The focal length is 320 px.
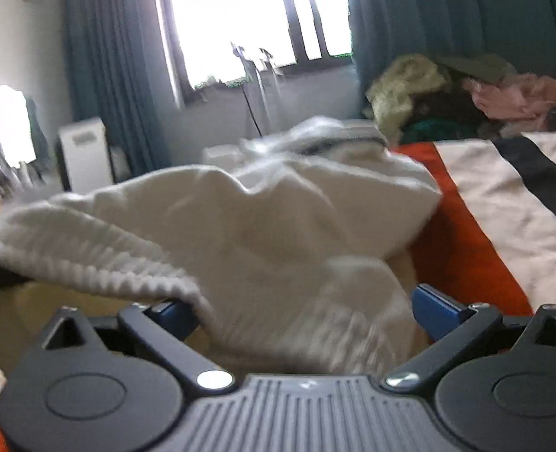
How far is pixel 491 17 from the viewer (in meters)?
1.20

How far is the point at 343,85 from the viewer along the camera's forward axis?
159.1 centimetres

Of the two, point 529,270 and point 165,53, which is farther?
point 165,53

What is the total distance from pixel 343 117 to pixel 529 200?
1.41 m

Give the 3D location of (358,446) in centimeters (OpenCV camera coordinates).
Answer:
(1.1, 3.4, 4.0)

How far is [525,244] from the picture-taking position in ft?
0.90

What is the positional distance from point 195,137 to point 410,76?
50.23 inches

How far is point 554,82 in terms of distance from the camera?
91.9 cm

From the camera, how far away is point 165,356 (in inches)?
2.69

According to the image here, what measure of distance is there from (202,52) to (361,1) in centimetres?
103.0

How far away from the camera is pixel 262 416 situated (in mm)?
48

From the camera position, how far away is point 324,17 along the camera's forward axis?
61.96 inches

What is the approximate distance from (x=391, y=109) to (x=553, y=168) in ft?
2.99

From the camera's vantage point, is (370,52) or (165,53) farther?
(165,53)

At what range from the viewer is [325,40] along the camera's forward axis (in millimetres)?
1629

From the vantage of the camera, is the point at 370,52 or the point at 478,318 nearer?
the point at 478,318

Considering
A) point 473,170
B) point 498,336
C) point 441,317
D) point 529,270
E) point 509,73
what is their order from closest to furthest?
point 498,336 → point 441,317 → point 529,270 → point 473,170 → point 509,73

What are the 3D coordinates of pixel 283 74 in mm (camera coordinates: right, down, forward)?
(17, -854, 1693)

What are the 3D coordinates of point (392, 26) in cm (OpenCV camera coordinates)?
(56.2, -101.4, 133.9)

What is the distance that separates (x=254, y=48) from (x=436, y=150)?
1302mm

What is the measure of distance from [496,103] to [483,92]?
0.08 meters

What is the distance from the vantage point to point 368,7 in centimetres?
131.4

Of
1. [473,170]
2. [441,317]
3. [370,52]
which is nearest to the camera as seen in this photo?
[441,317]
